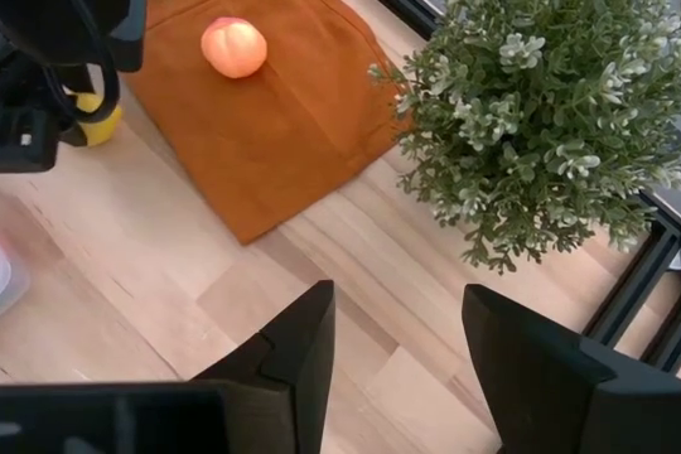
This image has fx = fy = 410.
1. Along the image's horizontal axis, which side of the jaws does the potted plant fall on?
Right
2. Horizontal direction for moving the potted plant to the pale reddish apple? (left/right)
Left
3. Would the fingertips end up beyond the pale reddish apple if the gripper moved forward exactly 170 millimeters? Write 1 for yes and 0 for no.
0
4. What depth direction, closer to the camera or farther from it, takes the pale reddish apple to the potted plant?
Closer
